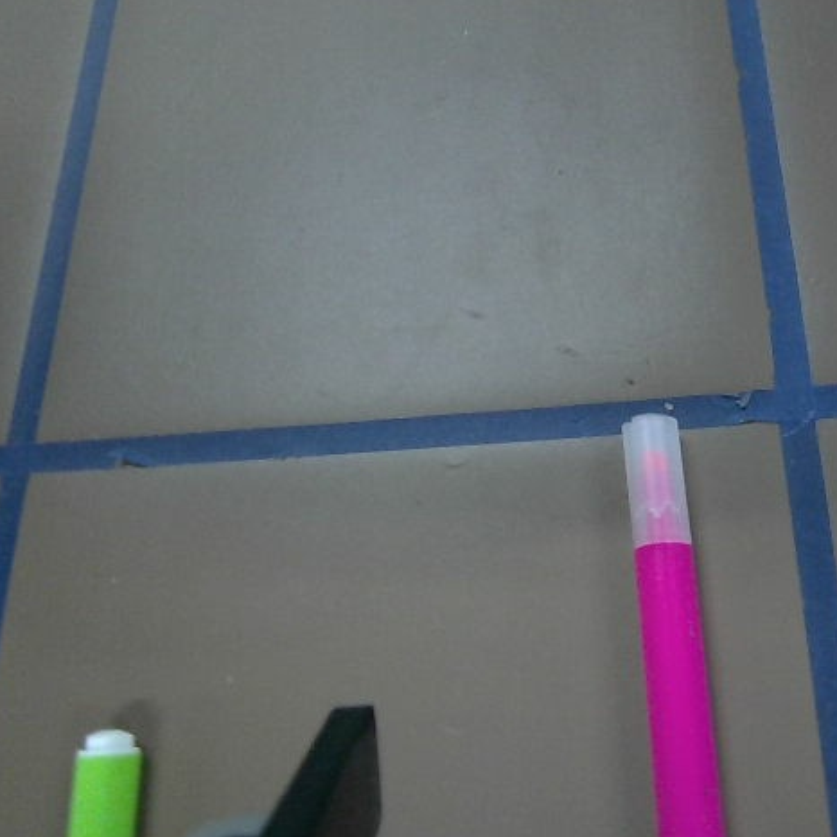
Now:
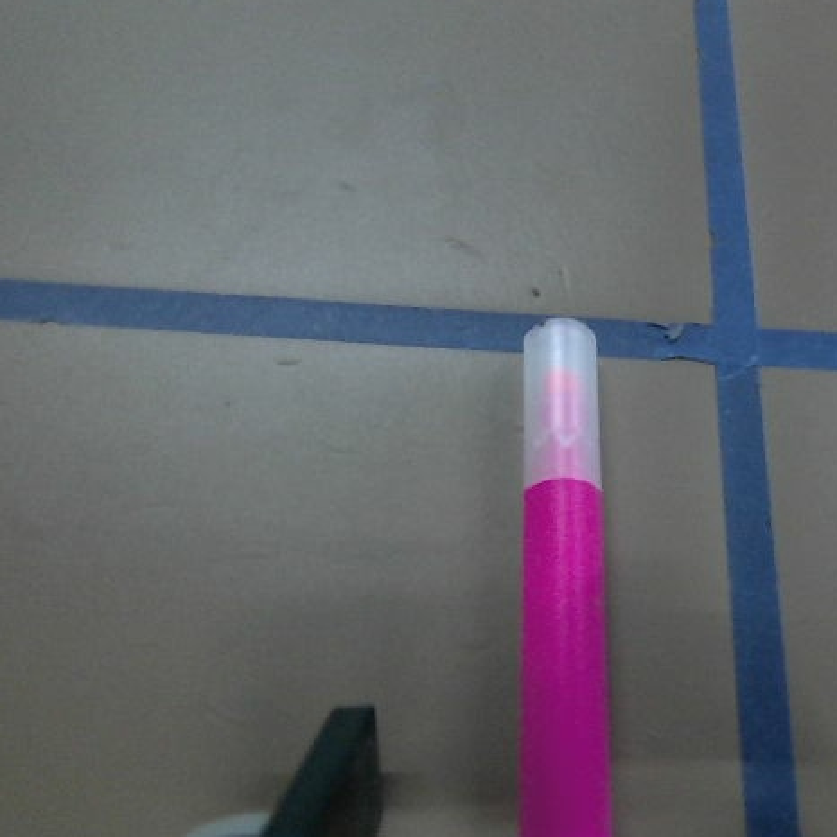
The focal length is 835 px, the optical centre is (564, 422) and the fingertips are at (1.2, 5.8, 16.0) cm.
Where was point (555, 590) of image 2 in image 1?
[664, 635]
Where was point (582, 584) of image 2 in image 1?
[682, 629]
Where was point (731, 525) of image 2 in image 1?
[802, 563]
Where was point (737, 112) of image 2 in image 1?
[783, 188]
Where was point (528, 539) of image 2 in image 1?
[641, 593]
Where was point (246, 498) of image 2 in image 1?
[439, 576]
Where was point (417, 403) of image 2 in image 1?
[552, 486]
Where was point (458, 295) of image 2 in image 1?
[572, 393]
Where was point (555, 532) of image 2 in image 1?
[658, 589]
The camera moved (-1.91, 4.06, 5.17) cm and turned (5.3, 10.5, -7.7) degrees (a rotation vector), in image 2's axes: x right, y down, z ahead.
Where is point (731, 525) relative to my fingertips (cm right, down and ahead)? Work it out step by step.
In image 1: (802, 563)
Lens distortion: small
Corrected for the turn = (802, 563) rotated by (-5.3, -10.5, 7.7) degrees = (621, 658)
Disparity in y = 658 - 525 = 133 px
Pixels from centre = 658 - 422 = 236 px
Depth = (focal length * move down - pixels from centre * move ahead) / disparity = (835 * 4.06 - 236 * 5.17) / 133 = (3390.1 - 1220.12) / 133 = 2169.98 / 133 = 16.3 cm
Right of the camera = (x - centre x) * depth / focal length = (731 - 564) * 16.3 / 835 = 3.3 cm
Down from the camera = (y - centre y) * depth / focal length = (525 - 422) * 16.3 / 835 = 2.0 cm
Offset = (right, down, depth) - fingertips = (3.3, 2.0, 16.3) - (1.2, 5.8, 16.0) = (2.1, -3.8, 0.3) cm
Would the fingertips close on that exact spot? no
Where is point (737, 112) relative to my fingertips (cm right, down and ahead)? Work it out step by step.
In image 1: (783, 188)
Lens distortion: small
Corrected for the turn = (783, 188) rotated by (-5.3, -10.5, 7.7) degrees = (645, 295)
Disparity in y = 295 - 112 = 183 px
Pixels from centre = 295 - 422 = -127 px
Depth = (focal length * move down - pixels from centre * move ahead) / disparity = (835 * 4.06 - (-127) * 5.17) / 183 = (3390.1 - (-656.59)) / 183 = 4046.69 / 183 = 22.1 cm
Right of the camera = (x - centre x) * depth / focal length = (737 - 564) * 22.1 / 835 = 4.6 cm
Down from the camera = (y - centre y) * depth / focal length = (112 - 422) * 22.1 / 835 = -8.2 cm
Offset = (right, down, depth) - fingertips = (4.6, -8.2, 22.1) - (1.2, 5.8, 16.0) = (3.4, -14.0, 6.1) cm
Would the fingertips close on that exact spot? no
